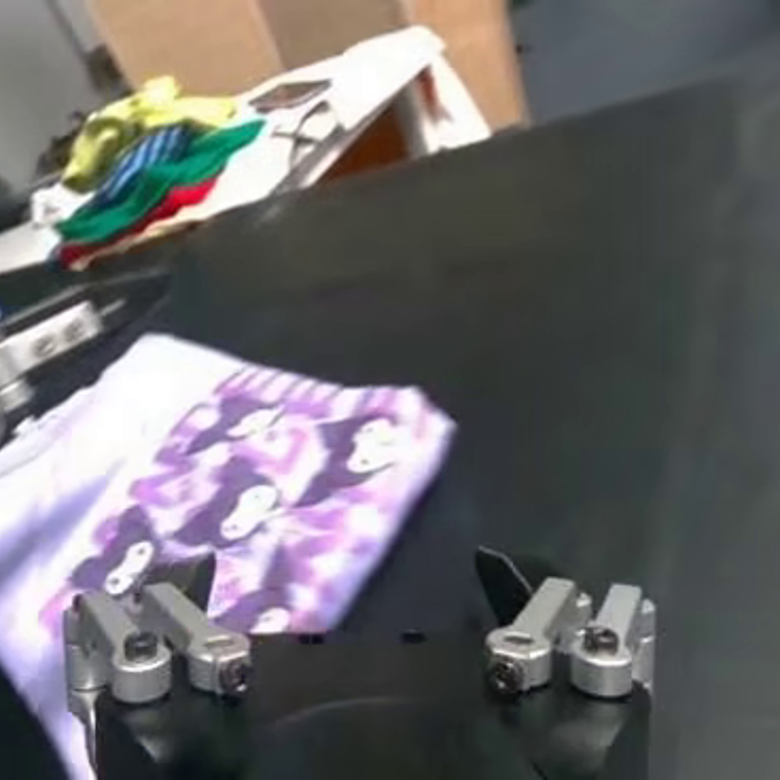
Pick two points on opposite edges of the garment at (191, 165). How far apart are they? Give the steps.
Actual size ≈ 31.4 cm
Opposite edges: (66, 241), (262, 123)
Apparent size = √((262 - 66)² + (241 - 123)²) = 229 px
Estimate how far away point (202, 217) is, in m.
0.789
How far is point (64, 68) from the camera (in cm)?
383.6
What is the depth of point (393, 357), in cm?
39.0
